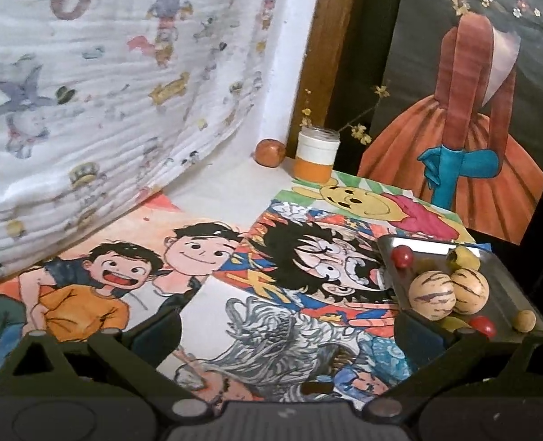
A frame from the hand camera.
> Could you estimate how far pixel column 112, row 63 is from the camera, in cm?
24.1
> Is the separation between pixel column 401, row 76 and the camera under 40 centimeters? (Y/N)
N.
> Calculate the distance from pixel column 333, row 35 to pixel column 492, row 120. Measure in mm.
524
